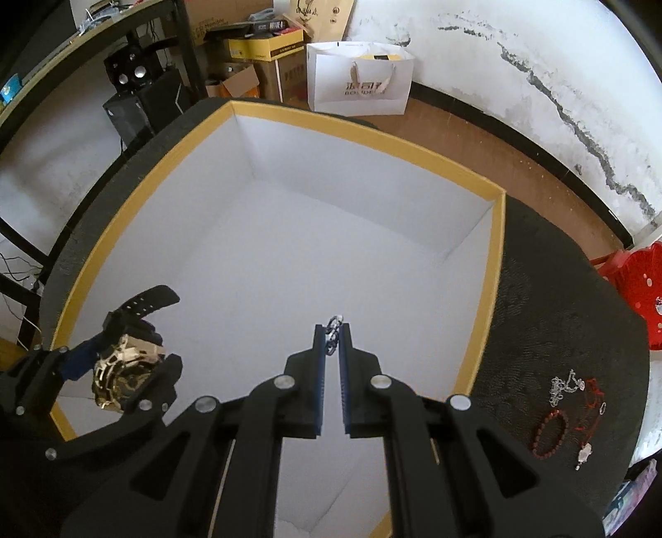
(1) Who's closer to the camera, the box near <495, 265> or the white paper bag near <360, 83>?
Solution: The box, by the look of it.
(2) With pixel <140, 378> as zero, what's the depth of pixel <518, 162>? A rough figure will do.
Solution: Pixel <518, 162> sits 89 centimetres further back.
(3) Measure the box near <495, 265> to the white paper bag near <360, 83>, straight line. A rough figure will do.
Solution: Approximately 105 centimetres.
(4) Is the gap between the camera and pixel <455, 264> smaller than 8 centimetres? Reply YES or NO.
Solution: NO
